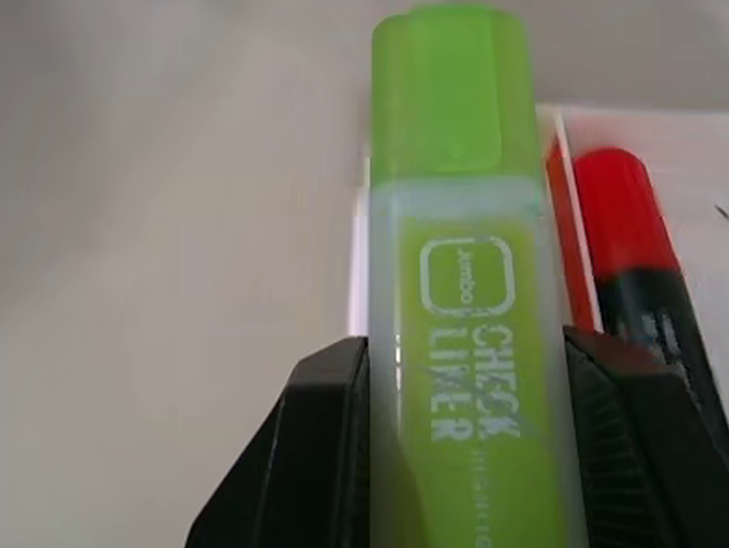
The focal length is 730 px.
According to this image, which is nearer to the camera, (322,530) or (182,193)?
(322,530)

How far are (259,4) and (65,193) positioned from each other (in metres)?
0.075

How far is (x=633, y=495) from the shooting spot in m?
0.065

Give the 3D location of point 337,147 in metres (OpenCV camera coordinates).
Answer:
(-0.006, -0.028, 0.167)

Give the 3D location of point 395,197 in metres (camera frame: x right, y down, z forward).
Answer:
(0.004, -0.010, 0.099)

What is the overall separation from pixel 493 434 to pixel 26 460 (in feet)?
0.282

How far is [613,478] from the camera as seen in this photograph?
0.228 feet

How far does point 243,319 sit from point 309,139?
4.9cm

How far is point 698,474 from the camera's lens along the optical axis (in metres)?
0.063

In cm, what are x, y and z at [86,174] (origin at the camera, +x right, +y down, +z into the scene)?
(-6.0, -2.1, 16.3)

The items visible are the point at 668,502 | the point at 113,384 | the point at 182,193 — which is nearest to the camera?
the point at 668,502

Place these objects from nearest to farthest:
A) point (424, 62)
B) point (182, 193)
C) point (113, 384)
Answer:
point (424, 62) → point (113, 384) → point (182, 193)

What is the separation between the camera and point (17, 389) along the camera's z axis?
5.25 inches

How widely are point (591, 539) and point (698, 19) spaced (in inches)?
6.54

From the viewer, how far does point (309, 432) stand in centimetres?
7.2

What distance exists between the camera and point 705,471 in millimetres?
63

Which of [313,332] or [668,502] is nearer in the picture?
[668,502]

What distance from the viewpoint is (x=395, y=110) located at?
107mm

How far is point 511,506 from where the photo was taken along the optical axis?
7.7cm

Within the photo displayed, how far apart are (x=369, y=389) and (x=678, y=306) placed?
0.071 meters

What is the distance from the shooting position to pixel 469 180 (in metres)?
0.098

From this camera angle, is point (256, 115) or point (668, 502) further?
point (256, 115)
